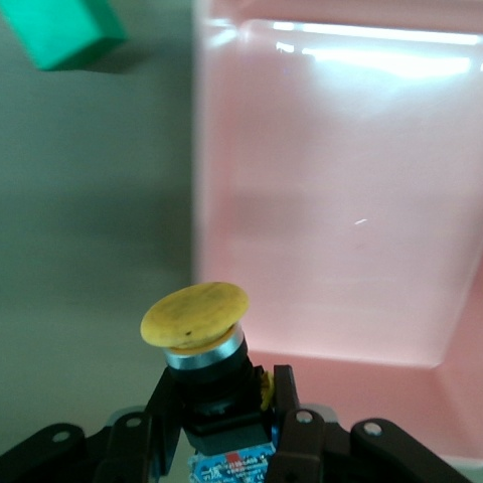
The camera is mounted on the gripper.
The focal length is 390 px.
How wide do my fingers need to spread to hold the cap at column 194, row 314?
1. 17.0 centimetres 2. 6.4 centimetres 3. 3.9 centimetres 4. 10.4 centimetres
3. 3.9 centimetres
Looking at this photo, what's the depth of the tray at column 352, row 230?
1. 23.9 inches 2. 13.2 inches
2. 13.2 inches
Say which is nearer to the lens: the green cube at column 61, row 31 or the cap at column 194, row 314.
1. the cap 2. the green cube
1. the cap
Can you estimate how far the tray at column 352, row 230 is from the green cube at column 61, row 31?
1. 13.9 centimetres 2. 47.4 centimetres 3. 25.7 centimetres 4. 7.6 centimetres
3. 25.7 centimetres
